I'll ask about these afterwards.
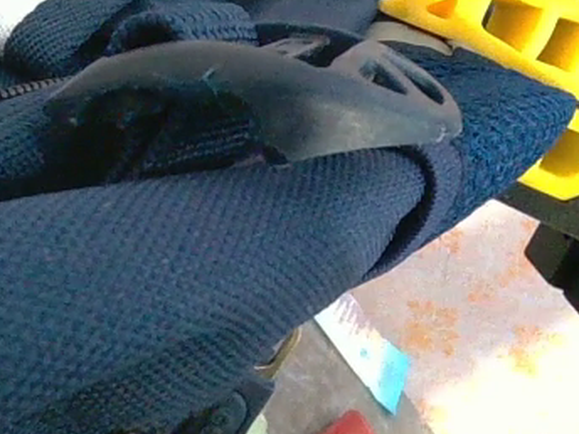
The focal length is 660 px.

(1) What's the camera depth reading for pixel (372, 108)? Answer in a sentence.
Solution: I'd estimate 69 mm.
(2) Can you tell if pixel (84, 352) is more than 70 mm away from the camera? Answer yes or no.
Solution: No.
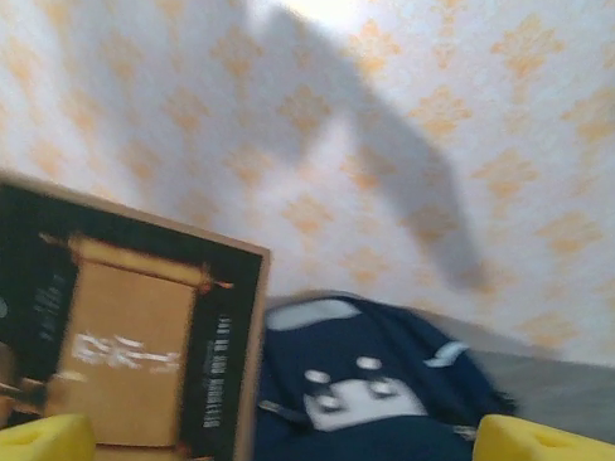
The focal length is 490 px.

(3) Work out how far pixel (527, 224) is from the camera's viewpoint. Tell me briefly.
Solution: 537 mm or so.
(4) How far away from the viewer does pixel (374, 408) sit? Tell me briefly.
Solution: Maybe 474 mm.
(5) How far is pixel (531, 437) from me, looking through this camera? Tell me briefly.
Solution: Somewhere near 80 mm.
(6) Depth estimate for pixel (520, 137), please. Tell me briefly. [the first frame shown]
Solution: About 119 mm from the camera.
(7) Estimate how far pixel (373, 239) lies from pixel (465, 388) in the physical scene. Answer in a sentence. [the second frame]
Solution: My estimate is 192 mm.
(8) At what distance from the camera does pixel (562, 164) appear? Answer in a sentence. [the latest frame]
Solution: Its depth is about 503 mm.
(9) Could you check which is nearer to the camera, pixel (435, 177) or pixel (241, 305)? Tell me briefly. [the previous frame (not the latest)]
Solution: Should be pixel (241, 305).
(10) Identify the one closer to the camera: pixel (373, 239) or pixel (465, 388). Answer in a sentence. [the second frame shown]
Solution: Pixel (465, 388) sits closer.
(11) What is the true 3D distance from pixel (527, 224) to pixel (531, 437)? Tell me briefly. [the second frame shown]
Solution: Best guess: 499 mm.
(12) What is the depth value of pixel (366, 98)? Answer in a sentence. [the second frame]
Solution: I'd estimate 520 mm.
